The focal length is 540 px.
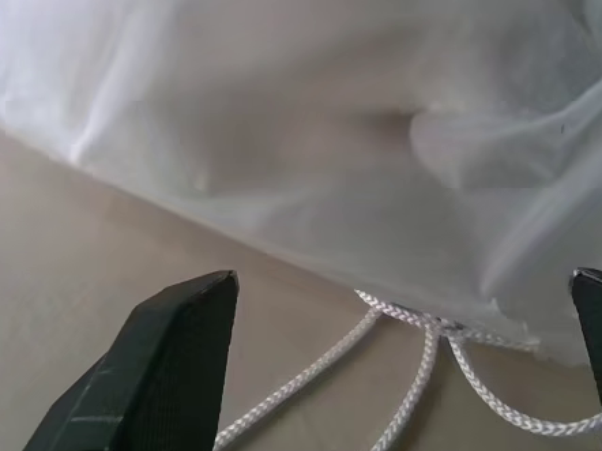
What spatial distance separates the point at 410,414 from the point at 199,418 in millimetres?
102

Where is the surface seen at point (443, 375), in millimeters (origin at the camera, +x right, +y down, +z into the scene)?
(46, 49, 169)

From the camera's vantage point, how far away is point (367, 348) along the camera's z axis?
178mm

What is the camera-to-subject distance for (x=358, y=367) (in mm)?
174

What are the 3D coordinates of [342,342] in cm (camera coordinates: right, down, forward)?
(1.4, 3.9, 17.7)

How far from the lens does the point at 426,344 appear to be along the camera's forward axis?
0.175 m

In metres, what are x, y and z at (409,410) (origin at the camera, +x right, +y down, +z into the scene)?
(0.034, 0.058, 0.163)

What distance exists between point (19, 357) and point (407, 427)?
138 millimetres

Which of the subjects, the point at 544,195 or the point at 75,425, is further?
the point at 544,195

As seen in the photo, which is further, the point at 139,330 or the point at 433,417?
the point at 433,417

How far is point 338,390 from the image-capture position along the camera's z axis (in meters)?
0.171

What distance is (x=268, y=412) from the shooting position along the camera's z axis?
0.167m

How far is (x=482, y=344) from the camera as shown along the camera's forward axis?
0.172 metres

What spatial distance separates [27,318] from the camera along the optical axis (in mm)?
205

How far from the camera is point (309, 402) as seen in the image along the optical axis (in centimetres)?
16.9

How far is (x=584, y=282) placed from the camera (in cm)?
9.4

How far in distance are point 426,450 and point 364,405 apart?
0.024 meters

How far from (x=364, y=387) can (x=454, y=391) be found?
2.9 cm

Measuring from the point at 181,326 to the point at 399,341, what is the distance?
11.6 cm

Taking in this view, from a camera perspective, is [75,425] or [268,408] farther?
[268,408]

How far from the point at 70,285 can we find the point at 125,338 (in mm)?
152
